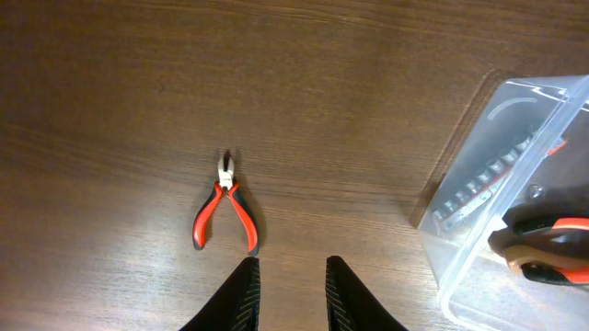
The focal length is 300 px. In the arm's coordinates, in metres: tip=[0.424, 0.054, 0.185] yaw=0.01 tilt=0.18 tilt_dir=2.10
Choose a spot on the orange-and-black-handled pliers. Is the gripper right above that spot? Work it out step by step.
Orange-and-black-handled pliers: pixel (227, 183)
Where the gripper would land: (313, 140)
Offset right in the picture ≈ -0.081 m
Offset up in the picture ≈ -0.043 m
Picture right, in the arm's axes = (cos(yaw), sin(yaw)) = (cos(0.01), sin(0.01)) = (1.000, 0.010)
Picture up, in the arm's axes = (-sin(yaw), cos(yaw)) = (-0.010, 1.000)
Move = offset right × picture right + offset up × picture up = -0.081 × (1.000, 0.010) + (-0.043) × (-0.010, 1.000) = (-0.081, -0.044) m
New position = tip + move = (0.424, 0.054) + (-0.081, -0.044) = (0.343, 0.010) m
Distance to move = √((-0.081)² + (-0.044)²) = 0.092 m
Lined up (within 0.02 m)? 0.092 ≥ 0.02, so no
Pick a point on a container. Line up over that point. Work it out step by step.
Container: pixel (516, 177)
Where the gripper would land: (313, 140)
Offset right in the picture ≈ 0.125 m
Offset up in the picture ≈ 0.003 m
Picture right, in the arm's axes = (cos(yaw), sin(yaw)) = (cos(0.01), sin(0.01)) = (1.000, 0.010)
Picture up, in the arm's axes = (-sin(yaw), cos(yaw)) = (-0.010, 1.000)
Move = offset right × picture right + offset up × picture up = 0.125 × (1.000, 0.010) + 0.003 × (-0.010, 1.000) = (0.125, 0.004) m
New position = tip + move = (0.424, 0.054) + (0.125, 0.004) = (0.549, 0.058) m
Distance to move = √(0.125² + 0.004²) = 0.125 m
Lined up before moving (within 0.02 m)? 0.125 ≥ 0.02, so no
